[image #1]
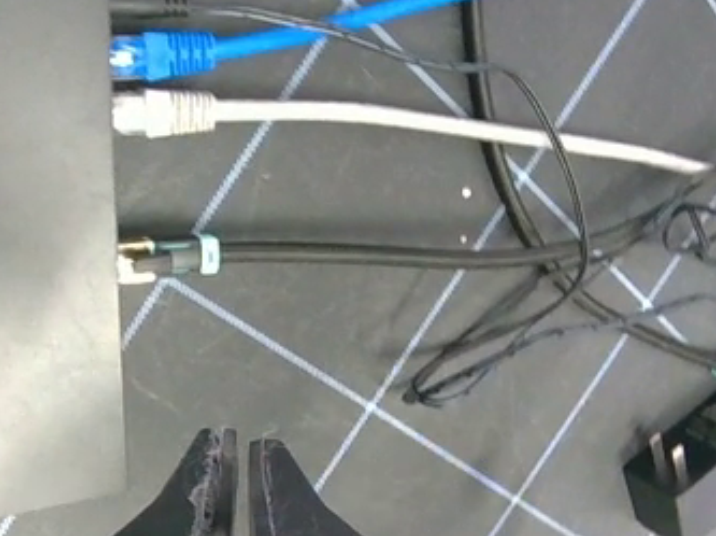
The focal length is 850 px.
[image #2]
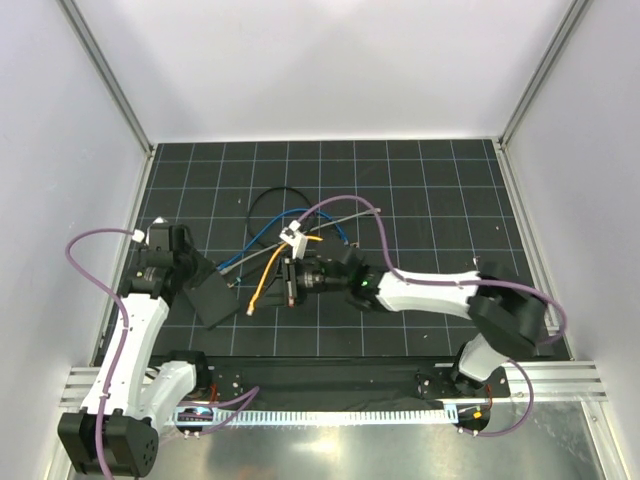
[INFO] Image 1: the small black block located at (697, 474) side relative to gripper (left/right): right
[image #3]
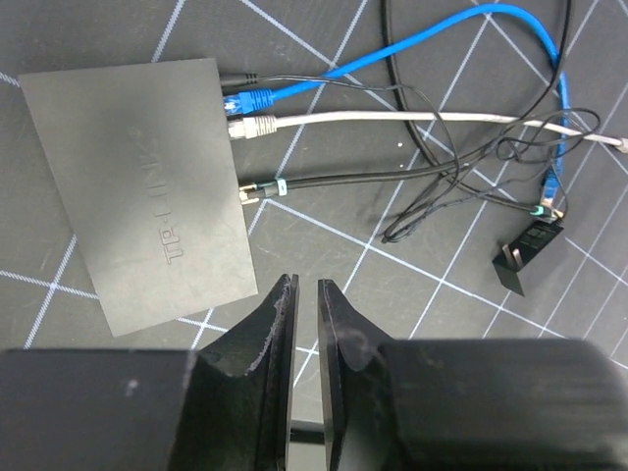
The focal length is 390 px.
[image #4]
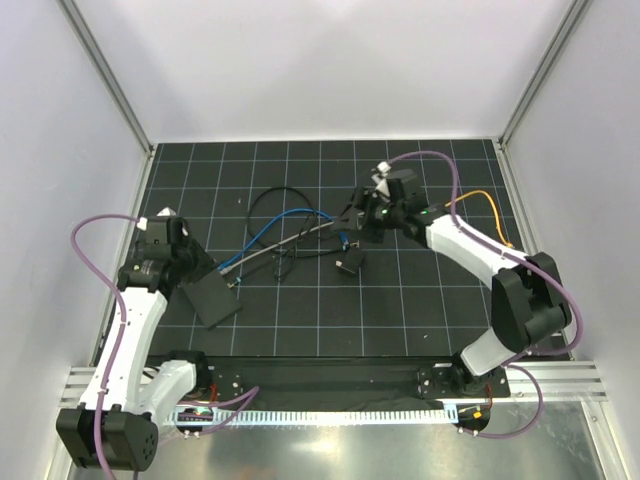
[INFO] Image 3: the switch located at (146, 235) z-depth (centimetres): 23.5
